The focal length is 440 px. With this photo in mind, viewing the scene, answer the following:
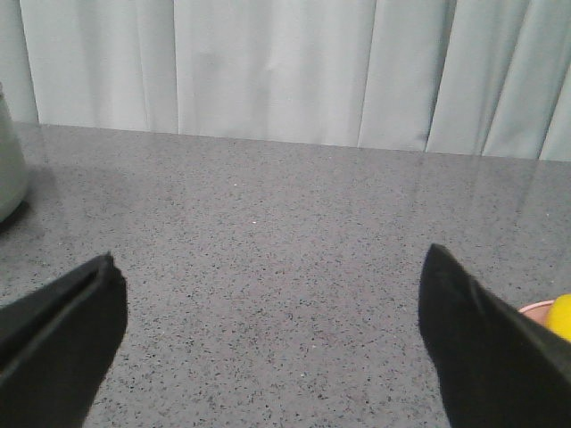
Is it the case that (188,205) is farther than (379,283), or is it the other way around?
(188,205)

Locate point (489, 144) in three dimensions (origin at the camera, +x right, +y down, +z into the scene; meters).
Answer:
(0.348, -0.086, 0.755)

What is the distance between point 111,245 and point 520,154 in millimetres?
673

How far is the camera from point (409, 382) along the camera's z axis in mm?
331

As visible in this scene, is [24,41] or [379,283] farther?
[24,41]

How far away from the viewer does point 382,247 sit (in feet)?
1.616

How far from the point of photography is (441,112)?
730mm

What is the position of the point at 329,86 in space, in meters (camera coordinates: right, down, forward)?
(0.072, -0.180, 0.730)

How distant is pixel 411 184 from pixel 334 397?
1.289 feet

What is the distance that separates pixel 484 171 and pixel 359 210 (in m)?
0.262

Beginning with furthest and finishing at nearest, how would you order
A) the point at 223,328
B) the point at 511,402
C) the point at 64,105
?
the point at 64,105
the point at 223,328
the point at 511,402

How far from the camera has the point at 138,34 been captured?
70.7 cm

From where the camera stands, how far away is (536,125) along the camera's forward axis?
0.740m

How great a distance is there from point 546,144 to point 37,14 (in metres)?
0.863

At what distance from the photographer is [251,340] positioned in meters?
0.363

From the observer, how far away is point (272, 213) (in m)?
0.549

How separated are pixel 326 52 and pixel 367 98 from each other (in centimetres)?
10.2

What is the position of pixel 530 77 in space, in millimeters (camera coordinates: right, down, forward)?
(387, -186, 700)

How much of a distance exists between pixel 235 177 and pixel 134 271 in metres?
0.239

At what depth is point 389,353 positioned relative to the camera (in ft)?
1.167

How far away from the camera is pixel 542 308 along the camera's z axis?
38.2 cm

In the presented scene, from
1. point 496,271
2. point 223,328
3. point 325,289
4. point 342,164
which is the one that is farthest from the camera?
point 342,164

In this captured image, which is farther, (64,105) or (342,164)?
(64,105)
